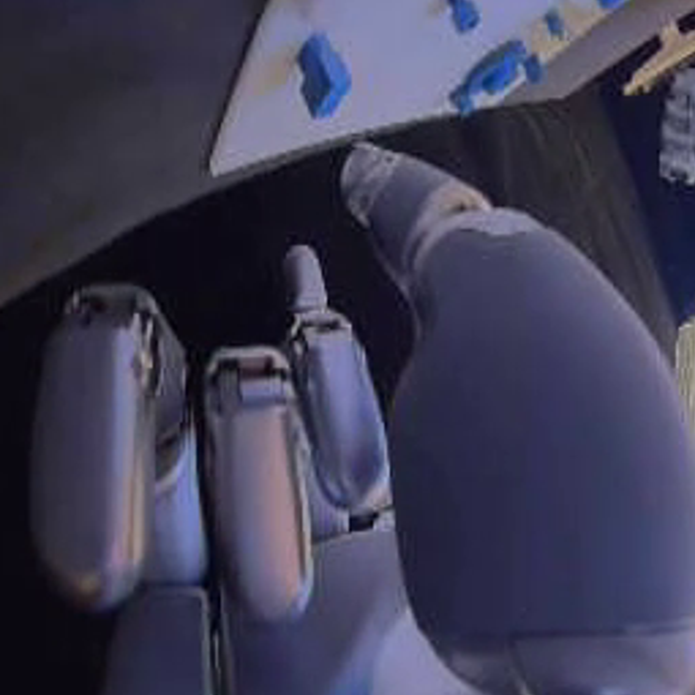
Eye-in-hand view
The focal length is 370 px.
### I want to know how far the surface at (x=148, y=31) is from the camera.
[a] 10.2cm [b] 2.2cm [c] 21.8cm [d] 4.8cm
a

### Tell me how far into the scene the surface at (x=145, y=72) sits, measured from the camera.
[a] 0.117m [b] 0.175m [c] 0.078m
a

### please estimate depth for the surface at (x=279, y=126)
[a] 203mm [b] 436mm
a

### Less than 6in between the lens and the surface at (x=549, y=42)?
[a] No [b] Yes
a

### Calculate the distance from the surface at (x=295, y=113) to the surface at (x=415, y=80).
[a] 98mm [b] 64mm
a

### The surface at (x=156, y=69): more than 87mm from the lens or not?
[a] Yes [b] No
a

